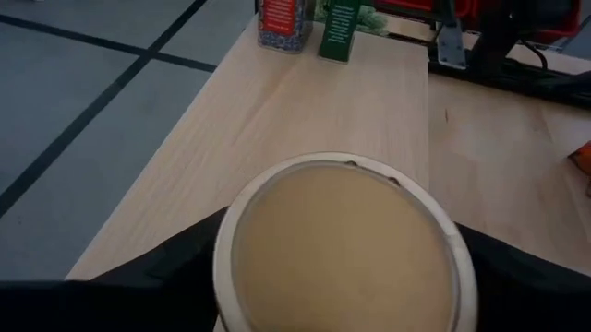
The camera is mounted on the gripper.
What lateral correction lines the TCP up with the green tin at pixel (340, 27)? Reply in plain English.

For the fingers to line up with the green tin, the hand should shift 2.9 cm to the right.

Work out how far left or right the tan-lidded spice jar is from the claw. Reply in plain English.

Centering the tool tip on the tan-lidded spice jar calls for a sideways translation of 0.2 cm to the right.

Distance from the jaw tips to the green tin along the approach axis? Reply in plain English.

The approach depth from the fingertips to the green tin is about 20.8 cm.

